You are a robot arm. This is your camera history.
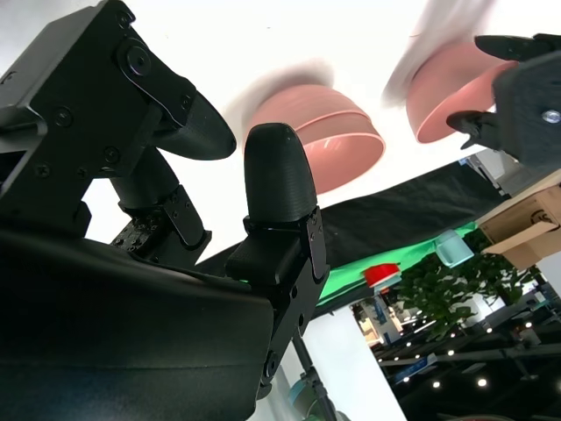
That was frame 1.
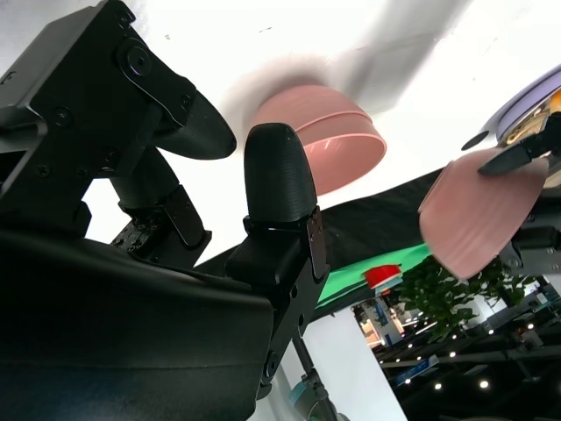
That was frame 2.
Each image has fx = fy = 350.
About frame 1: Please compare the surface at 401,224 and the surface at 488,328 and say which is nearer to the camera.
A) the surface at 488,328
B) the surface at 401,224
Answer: B) the surface at 401,224
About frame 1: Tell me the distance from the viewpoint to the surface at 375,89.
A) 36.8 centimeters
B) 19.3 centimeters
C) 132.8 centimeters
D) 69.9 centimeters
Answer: A) 36.8 centimeters
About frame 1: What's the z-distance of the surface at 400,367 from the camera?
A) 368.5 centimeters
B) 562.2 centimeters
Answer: B) 562.2 centimeters
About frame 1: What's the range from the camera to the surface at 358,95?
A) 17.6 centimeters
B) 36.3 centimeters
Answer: B) 36.3 centimeters
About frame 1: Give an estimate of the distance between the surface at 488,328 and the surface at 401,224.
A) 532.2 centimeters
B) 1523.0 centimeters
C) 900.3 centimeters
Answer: A) 532.2 centimeters
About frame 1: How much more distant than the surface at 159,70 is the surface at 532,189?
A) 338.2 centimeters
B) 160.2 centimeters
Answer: B) 160.2 centimeters
